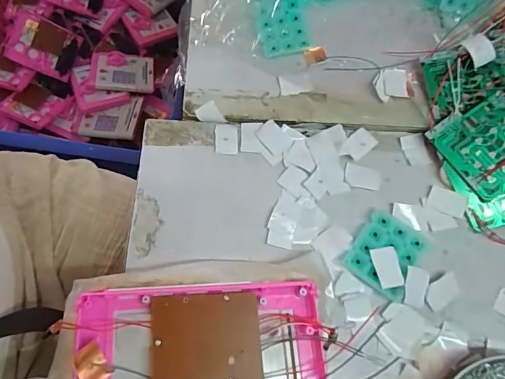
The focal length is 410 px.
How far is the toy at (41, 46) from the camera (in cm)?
104.8
